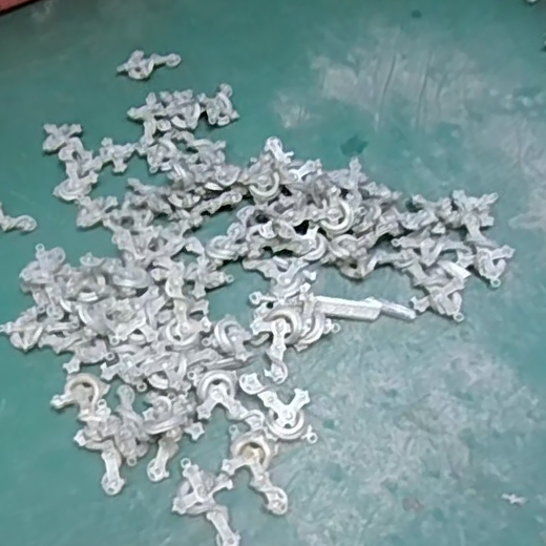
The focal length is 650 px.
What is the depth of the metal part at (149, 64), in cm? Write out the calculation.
Endpoints: (116, 71), (181, 58)
Real span ≈ 5.5 cm
Span in pixels = √((181 - 116)² + (71 - 58)²) = 66 px
Distance = focal length · real span / span in pixels = 650 · 5.5 / 66 = 54.2 cm
